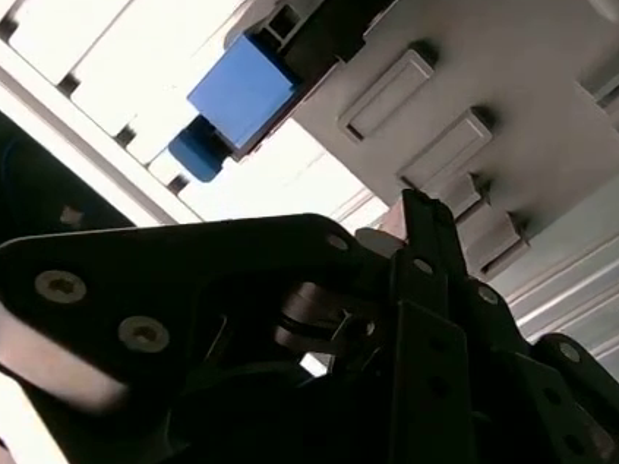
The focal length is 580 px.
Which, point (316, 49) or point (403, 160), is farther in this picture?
point (403, 160)

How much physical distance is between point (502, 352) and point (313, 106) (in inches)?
9.55

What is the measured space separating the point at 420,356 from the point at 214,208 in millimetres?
296

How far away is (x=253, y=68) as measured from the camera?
0.547ft

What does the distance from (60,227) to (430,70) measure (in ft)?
4.057

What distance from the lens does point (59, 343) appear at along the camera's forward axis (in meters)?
0.074

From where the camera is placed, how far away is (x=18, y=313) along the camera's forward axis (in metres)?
0.076

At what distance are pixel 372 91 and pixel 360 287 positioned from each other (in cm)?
21.1

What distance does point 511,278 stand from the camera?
0.367m

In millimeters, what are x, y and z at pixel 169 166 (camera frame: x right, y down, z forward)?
(-83, -39, 361)

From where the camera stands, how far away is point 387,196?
0.344m

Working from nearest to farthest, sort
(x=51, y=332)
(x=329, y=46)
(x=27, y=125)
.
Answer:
(x=51, y=332) → (x=329, y=46) → (x=27, y=125)

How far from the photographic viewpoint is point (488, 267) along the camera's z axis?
13.23 inches

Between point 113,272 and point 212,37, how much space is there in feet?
0.847

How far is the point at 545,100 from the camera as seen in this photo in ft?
1.001

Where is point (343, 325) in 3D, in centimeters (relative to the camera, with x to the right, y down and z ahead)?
(0.7, 1.8, 11.3)

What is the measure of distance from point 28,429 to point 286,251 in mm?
50

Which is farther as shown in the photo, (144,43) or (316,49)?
(144,43)

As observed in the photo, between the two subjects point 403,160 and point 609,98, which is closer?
point 609,98

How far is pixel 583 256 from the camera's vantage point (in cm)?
35.3

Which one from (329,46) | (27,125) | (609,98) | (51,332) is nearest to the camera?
(51,332)

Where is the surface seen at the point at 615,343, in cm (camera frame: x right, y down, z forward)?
(21.4, 7.8, 38.0)

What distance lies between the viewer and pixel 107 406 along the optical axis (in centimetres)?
7.5
